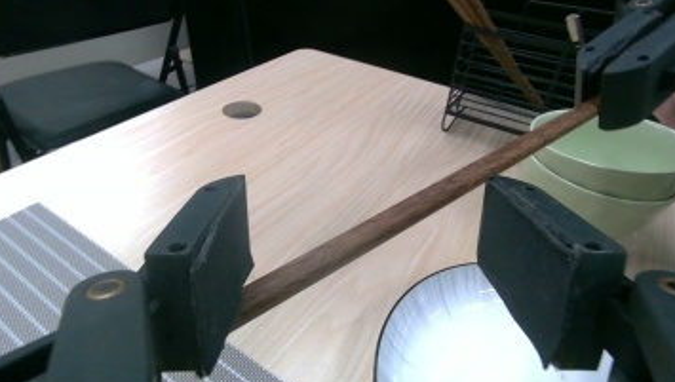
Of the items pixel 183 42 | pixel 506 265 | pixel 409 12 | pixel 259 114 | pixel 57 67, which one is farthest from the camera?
pixel 183 42

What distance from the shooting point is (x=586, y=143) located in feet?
1.28

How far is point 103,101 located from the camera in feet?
3.22

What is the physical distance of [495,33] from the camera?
0.42 m

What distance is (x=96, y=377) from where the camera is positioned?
0.157 feet

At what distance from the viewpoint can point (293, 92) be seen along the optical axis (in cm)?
57.0

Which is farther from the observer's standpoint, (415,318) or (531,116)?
(531,116)

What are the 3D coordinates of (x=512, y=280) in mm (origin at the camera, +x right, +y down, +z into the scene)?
(37, 19, 88)

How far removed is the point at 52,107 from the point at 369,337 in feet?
3.29

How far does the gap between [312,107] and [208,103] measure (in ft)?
0.44

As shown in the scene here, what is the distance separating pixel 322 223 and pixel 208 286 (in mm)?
290

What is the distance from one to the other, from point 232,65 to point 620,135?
1.46 metres

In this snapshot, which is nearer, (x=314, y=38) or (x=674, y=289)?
(x=674, y=289)

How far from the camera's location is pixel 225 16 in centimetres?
147.3

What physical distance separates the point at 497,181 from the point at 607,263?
33 millimetres

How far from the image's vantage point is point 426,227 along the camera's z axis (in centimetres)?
36.8

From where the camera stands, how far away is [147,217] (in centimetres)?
35.0

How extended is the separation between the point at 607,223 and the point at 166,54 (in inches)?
42.72

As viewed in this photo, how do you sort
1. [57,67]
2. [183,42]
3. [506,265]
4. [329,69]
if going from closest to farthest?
[506,265] < [329,69] < [57,67] < [183,42]

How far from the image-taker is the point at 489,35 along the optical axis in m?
0.42

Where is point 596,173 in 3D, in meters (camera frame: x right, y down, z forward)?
(0.191, -0.013, 0.308)

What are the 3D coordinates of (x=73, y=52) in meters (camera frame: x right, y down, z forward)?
(-0.912, -0.478, 1.372)
